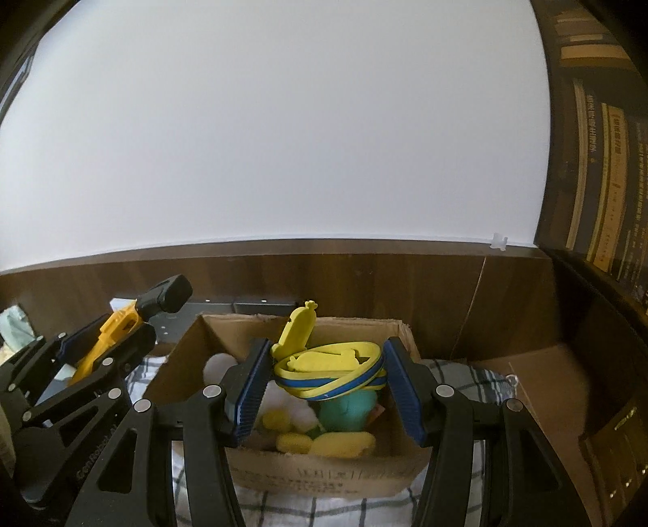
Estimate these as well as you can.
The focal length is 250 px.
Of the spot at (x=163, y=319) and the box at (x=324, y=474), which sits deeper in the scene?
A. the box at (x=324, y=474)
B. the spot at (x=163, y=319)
B. the spot at (x=163, y=319)
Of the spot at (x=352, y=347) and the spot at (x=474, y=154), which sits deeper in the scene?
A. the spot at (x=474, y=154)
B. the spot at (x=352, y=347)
A. the spot at (x=474, y=154)
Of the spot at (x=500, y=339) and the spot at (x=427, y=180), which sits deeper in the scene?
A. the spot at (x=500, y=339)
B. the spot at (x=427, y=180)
A. the spot at (x=500, y=339)
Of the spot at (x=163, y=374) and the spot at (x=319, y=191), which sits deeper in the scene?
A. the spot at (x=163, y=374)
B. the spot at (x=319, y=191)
B. the spot at (x=319, y=191)
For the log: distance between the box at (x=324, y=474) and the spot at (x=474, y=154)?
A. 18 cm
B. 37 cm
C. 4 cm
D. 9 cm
B. 37 cm
